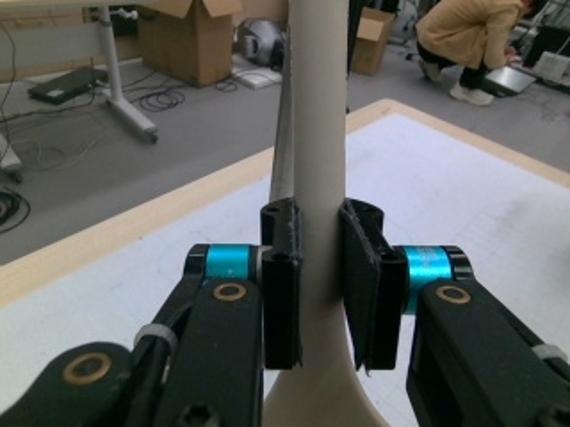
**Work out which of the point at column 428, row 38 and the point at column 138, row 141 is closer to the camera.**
The point at column 138, row 141

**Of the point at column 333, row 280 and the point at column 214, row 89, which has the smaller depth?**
The point at column 333, row 280

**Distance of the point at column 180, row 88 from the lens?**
2.30 m

